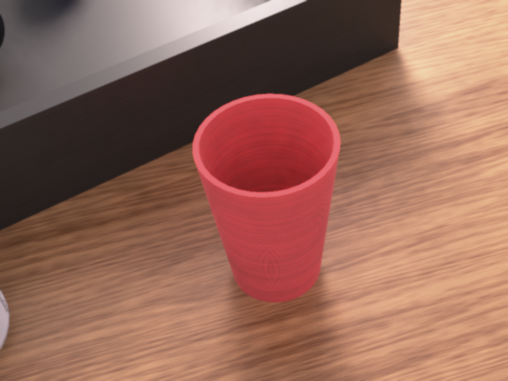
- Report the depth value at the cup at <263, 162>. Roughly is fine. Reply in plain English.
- From where the picture was taken, the cup at <263, 162> is about 461 mm away.
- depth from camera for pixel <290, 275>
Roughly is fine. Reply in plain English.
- The camera depth at pixel <290, 275> is 445 mm.
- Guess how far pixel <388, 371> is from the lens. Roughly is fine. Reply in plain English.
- The picture puts pixel <388, 371> at a depth of 432 mm.
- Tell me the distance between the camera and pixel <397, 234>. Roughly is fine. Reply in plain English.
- The depth of pixel <397, 234> is 494 mm.
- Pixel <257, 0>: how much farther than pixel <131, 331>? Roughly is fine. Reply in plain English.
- The difference in camera distance, pixel <257, 0> minus pixel <131, 331>, is 203 mm.
